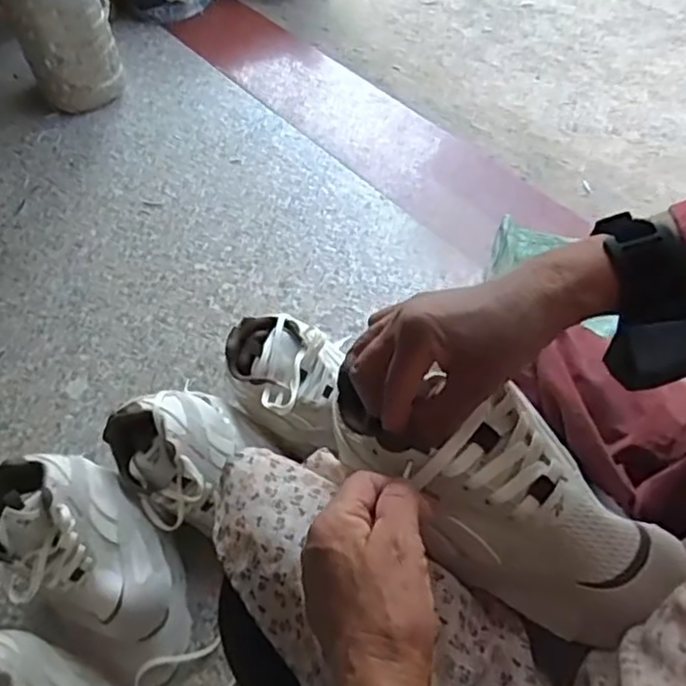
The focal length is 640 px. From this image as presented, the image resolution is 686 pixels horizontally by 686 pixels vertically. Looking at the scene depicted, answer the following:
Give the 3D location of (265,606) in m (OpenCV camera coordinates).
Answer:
(-0.050, 0.160, 0.416)

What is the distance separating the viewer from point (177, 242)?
3.661 feet

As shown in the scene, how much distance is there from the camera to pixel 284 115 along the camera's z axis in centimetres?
131.6

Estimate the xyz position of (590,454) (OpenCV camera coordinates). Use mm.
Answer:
(161, 70, 457)

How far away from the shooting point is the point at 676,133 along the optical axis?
4.570ft

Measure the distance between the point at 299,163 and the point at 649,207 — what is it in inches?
26.35

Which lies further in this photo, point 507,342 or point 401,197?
point 401,197

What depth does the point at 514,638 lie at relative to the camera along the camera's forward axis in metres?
0.41

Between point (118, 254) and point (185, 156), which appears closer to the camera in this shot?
point (118, 254)

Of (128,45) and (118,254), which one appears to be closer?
(118,254)

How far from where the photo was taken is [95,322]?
1024 mm

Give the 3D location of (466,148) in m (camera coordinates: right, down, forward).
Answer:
(0.240, -0.387, 1.251)

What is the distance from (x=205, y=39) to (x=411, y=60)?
54.0 centimetres

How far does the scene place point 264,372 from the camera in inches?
31.67

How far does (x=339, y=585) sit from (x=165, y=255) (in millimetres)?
874

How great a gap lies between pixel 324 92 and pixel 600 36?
807 millimetres

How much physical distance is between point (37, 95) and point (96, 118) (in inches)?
6.85

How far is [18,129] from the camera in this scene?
1.29 m

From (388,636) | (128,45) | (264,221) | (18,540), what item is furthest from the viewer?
(128,45)

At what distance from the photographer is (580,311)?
37.2 centimetres

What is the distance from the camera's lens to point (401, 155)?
1236 millimetres

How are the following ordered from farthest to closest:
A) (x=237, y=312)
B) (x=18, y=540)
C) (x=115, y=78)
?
(x=115, y=78) > (x=237, y=312) > (x=18, y=540)

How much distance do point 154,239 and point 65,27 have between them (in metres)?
0.51
